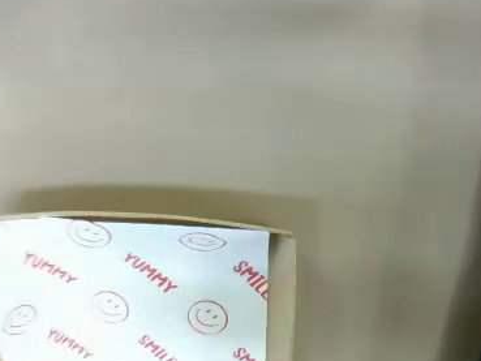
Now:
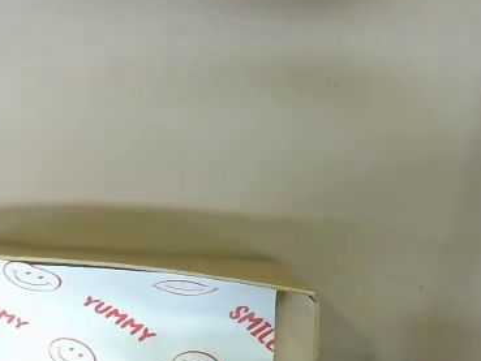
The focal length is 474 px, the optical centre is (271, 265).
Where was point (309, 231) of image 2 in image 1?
[292, 202]
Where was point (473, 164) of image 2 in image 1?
[409, 151]
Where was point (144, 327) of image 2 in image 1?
[168, 280]
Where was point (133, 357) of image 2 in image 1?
[158, 307]
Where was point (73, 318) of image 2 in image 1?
[114, 273]
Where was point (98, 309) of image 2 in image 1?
[135, 264]
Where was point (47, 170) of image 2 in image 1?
[100, 159]
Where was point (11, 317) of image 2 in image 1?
[63, 273]
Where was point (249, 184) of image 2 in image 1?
[249, 168]
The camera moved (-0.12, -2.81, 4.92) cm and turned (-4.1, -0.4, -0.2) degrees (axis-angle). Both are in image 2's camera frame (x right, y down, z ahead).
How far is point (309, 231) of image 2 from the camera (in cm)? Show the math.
Same point in image 1: (292, 202)
Lens distortion: small
Corrected for the turn = (292, 202) rotated by (4.1, 0.4, 0.2) degrees = (296, 167)
Parallax in y = 167 - 231 = -64 px
Pixels from centre = 167 - 265 = -98 px
Depth = (focal length × move down - pixels from centre × move ahead) / parallax = (474 × (-2.81) - (-98) × 4.92) / (-64) = (-1331.94 - (-482.16)) / (-64) = -849.78 / (-64) = 13.3 cm
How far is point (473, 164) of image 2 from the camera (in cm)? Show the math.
Same point in image 1: (409, 151)
Lens distortion: too large to triangulate
Depth by eye ≈ 12.0 cm
